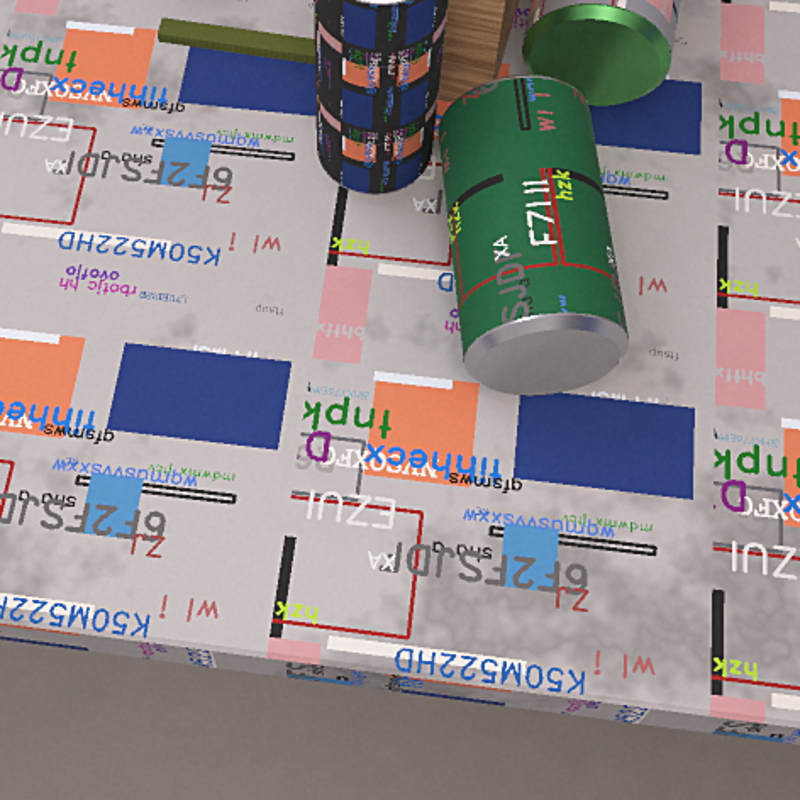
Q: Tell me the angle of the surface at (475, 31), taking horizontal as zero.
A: approx. 90°
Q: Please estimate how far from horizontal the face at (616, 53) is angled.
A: approx. 90°
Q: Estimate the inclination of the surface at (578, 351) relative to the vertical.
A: approx. 0°
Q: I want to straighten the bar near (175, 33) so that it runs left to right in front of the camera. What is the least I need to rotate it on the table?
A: approx. 9°
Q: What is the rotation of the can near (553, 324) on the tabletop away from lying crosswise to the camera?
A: approx. 85°
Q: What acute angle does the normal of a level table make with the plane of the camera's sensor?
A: approx. 64°
